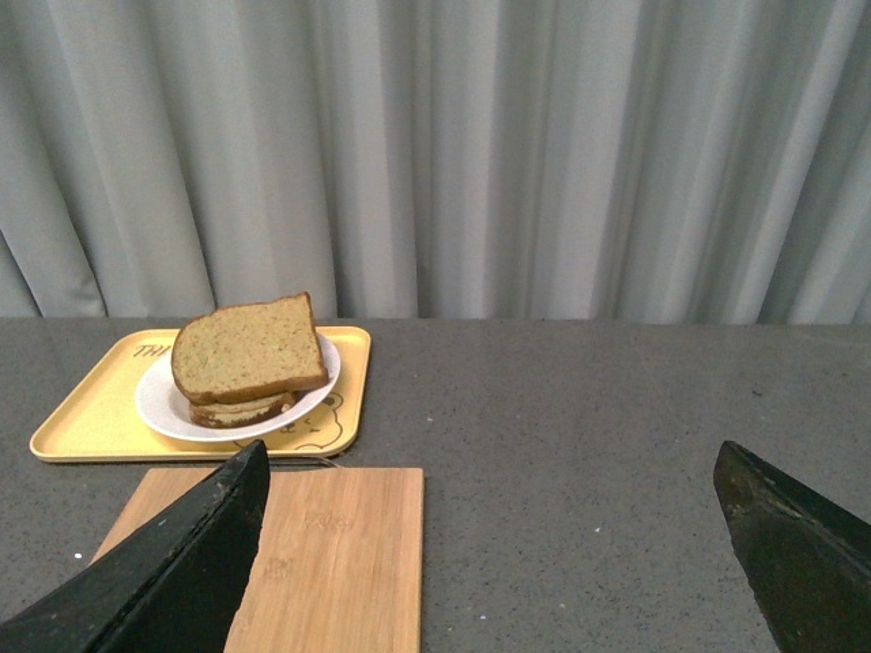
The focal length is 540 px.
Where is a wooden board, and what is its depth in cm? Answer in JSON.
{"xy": [334, 585], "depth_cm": 36.8}
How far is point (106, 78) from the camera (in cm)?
56.5
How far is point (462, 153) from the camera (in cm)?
64.8
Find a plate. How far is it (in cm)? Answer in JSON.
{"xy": [161, 407], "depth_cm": 51.9}
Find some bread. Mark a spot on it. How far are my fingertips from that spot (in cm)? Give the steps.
Where the fingertips would meet: at (478, 454), depth ≈ 10.0 cm
Bread: at (242, 353), depth ≈ 51.4 cm
Ahead = object depth - fingertip depth = 51.4 - 10.0 = 41.4 cm
Right of the fingertips ≈ -19.1 cm
Down from the fingertips ≈ -0.3 cm
Straight-line distance = sqrt(ahead^2 + right^2 + down^2) = sqrt(41.4^2 + (-19.1)^2 + (-0.3)^2) = 45.6 cm
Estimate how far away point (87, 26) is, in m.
0.54
